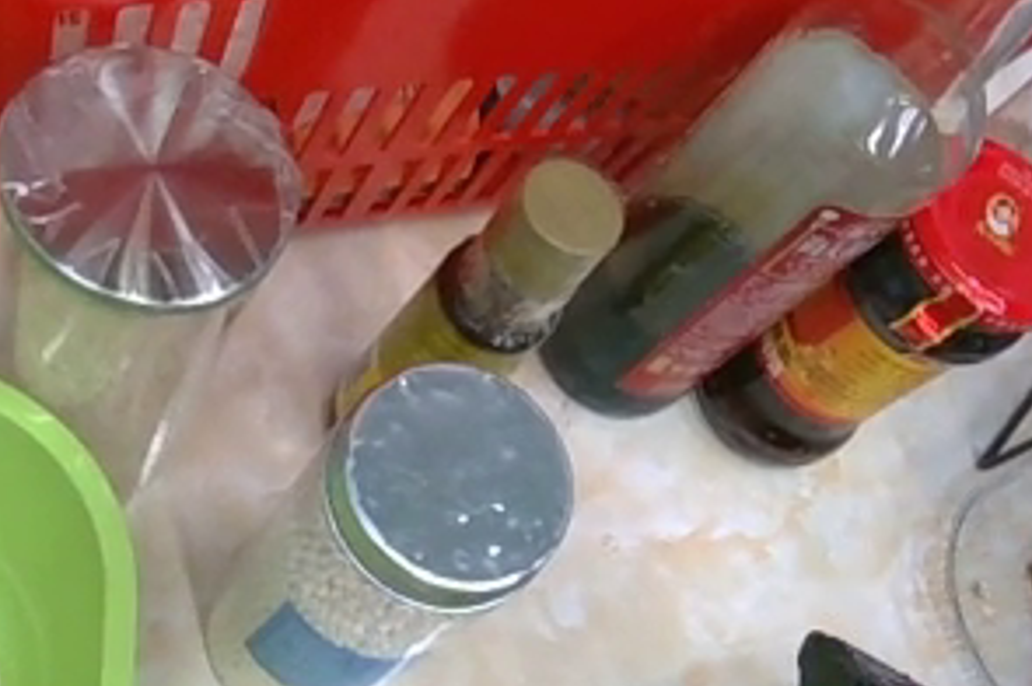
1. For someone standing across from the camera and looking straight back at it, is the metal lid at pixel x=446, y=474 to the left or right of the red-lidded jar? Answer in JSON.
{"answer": "right"}
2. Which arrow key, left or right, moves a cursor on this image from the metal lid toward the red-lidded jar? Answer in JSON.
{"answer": "right"}
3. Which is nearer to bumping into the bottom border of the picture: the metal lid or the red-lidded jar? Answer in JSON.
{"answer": "the metal lid"}
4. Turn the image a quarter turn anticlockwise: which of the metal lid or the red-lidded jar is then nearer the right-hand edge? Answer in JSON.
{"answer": "the metal lid"}
